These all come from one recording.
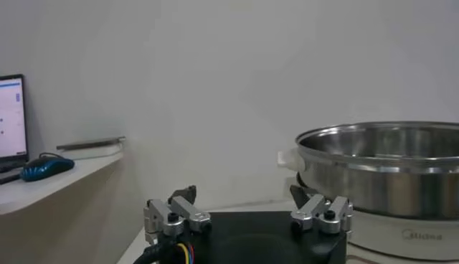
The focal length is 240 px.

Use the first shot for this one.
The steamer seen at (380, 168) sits 27.3 centimetres from the camera.
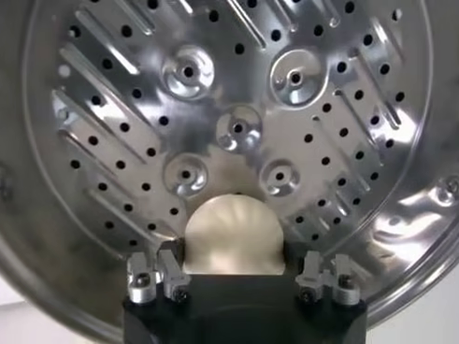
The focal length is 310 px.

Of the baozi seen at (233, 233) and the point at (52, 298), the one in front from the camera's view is the point at (52, 298).
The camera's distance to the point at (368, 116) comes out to 22.9 centimetres.
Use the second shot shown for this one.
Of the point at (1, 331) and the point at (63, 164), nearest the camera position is the point at (63, 164).
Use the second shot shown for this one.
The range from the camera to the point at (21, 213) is 18.2 centimetres.
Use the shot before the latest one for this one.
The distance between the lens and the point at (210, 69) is 64.8 centimetres.
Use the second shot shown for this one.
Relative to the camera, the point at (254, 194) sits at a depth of 24.4 centimetres.
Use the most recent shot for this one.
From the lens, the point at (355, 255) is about 24.7 centimetres away.
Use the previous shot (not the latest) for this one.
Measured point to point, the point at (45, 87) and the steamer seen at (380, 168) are 82.2 centimetres apart.
